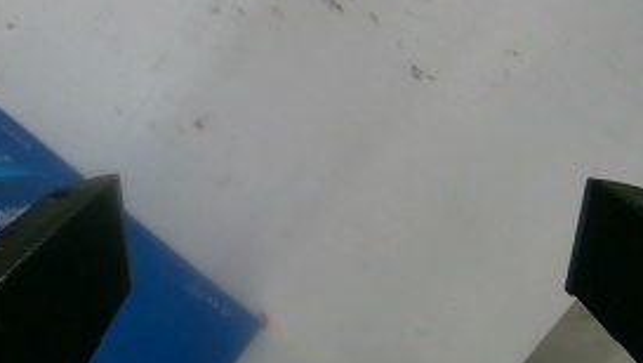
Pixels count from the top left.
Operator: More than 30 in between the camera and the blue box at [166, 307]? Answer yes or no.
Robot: no
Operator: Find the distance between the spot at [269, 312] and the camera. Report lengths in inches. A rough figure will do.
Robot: about 13 in
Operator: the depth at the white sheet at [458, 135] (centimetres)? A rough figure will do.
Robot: about 32 cm
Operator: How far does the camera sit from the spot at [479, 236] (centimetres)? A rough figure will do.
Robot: about 33 cm
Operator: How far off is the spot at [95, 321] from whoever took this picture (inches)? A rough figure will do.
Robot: about 3 in
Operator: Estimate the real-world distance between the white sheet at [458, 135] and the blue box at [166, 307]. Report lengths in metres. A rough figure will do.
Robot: about 0.20 m
